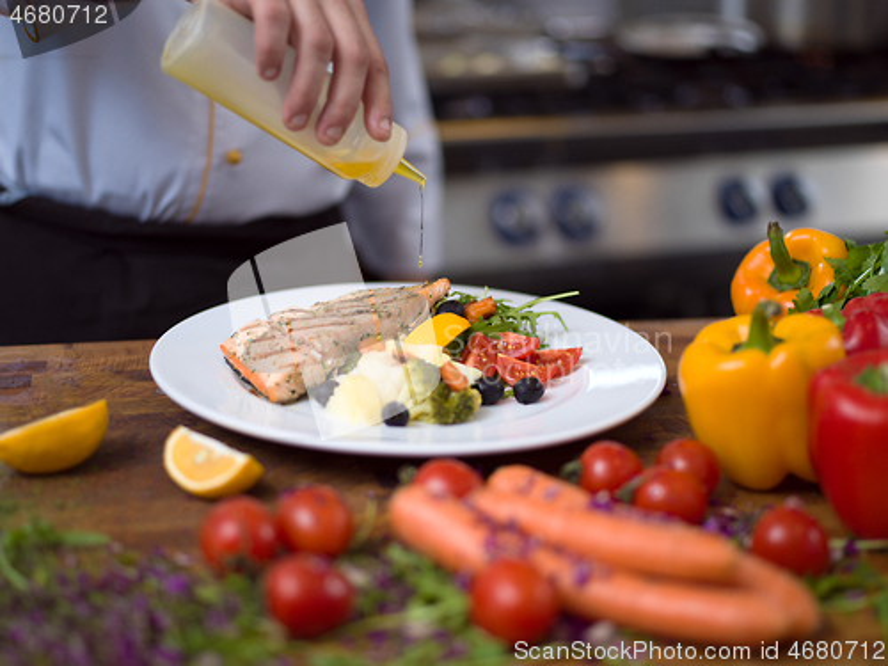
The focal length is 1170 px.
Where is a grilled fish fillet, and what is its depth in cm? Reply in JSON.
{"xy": [324, 336], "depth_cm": 71.8}
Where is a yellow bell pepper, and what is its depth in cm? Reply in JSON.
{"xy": [757, 391], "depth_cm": 57.4}
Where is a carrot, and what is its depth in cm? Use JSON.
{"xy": [590, 579], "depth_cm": 47.2}
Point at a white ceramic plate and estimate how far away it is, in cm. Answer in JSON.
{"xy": [492, 430], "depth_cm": 60.6}
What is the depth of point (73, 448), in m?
0.581
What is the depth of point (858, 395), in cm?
51.8
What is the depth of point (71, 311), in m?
0.858
